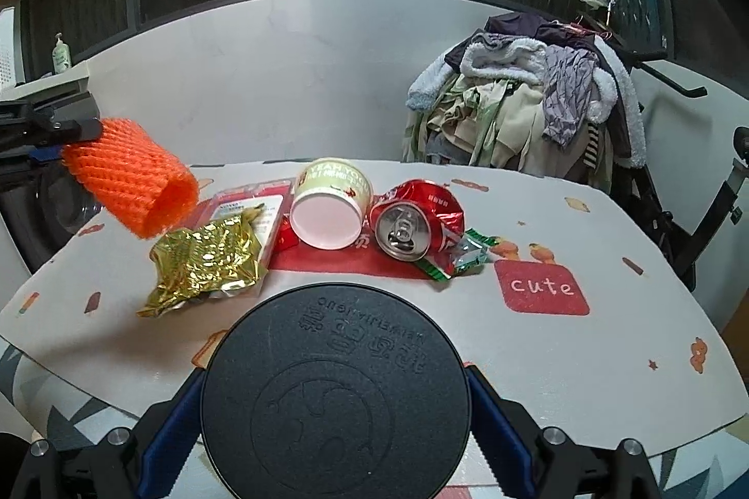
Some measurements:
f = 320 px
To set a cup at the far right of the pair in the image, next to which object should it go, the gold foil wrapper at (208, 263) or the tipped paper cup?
The tipped paper cup.
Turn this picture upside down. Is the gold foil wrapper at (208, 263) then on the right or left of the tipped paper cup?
Right.
